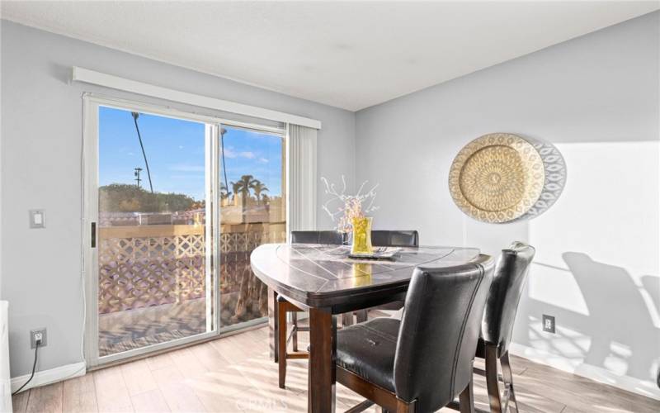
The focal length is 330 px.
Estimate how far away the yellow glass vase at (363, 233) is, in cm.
197.9
